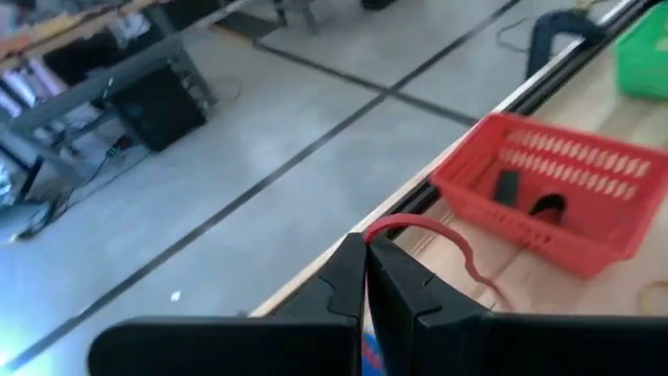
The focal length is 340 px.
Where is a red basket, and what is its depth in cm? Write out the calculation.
Location: (609, 173)
Edge pixels: (519, 244), (574, 131)
Apparent span = sqrt((574 - 519)^2 + (244 - 131)^2) = 126 px
True span: about 11.3 cm
Depth = focal length * true span / apparent span = 340 * 11.3 / 126 = 30.5 cm
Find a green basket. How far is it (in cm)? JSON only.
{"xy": [643, 41], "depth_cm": 39.8}
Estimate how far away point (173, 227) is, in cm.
184.7
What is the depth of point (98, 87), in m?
2.270
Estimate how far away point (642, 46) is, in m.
0.400
